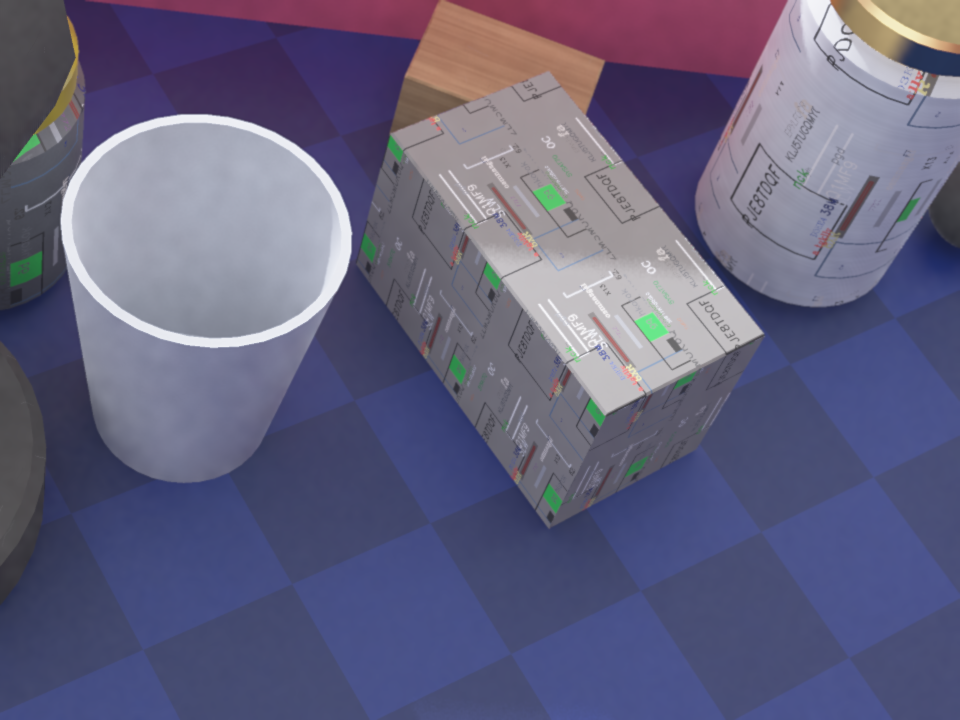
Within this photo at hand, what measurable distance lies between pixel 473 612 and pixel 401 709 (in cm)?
4.3

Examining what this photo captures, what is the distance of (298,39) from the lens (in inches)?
29.08

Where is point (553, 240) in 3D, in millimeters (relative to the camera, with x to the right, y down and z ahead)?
(24, -39, 612)

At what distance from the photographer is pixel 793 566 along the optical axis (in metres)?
0.654

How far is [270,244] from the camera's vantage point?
0.605 m

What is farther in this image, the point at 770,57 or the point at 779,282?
the point at 779,282

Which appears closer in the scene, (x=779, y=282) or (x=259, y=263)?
(x=259, y=263)

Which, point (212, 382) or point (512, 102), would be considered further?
point (512, 102)

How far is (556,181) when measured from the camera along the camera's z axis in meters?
0.626

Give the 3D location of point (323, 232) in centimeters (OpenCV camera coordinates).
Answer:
(-4.8, -3.9, 57.8)

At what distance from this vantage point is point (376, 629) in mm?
607

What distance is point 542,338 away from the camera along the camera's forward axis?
593 mm

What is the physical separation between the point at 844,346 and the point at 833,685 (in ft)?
0.465

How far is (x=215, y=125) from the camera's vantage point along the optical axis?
57.6 cm

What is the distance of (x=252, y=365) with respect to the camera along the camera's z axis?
0.549 m

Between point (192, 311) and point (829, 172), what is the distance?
0.225 m

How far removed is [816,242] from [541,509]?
14.4 centimetres
